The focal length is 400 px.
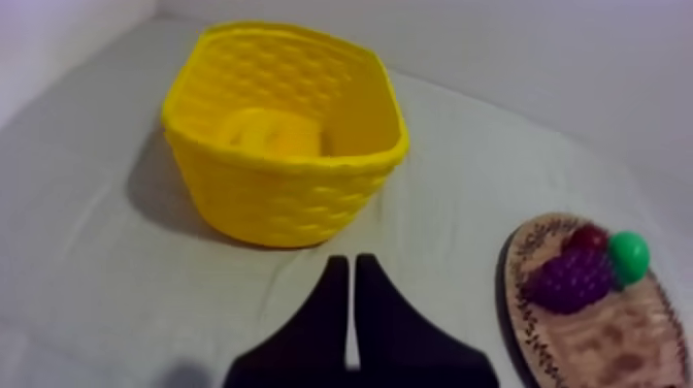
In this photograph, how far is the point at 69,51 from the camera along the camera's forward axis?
1.469ft

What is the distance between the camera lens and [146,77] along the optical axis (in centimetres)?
50.2

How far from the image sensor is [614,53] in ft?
1.917

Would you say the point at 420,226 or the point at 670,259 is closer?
the point at 420,226

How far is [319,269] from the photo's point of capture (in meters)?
0.345

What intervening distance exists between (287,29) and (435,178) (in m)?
0.255

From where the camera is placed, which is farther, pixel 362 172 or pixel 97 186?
pixel 97 186

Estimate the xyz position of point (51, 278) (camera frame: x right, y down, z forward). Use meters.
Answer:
(-0.243, 0.067, 0.258)

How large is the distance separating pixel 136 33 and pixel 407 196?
0.546 m

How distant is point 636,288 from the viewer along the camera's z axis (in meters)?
0.432

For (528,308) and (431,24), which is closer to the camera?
(528,308)

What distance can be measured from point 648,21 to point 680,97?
19.6 centimetres

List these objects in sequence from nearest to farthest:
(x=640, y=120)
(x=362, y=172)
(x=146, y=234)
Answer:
1. (x=362, y=172)
2. (x=146, y=234)
3. (x=640, y=120)

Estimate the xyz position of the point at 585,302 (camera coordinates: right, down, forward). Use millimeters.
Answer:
(250, 110, 352)

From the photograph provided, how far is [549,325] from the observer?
35.2cm

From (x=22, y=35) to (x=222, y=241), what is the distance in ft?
1.216

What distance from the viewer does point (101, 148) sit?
1.254ft

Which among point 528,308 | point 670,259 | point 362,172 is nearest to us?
point 362,172

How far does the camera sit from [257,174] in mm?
264

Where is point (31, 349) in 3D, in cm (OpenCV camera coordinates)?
(-23.2, 11.2, 21.0)

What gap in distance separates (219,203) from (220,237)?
54 mm

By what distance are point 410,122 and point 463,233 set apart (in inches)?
8.37

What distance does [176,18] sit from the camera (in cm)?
65.9
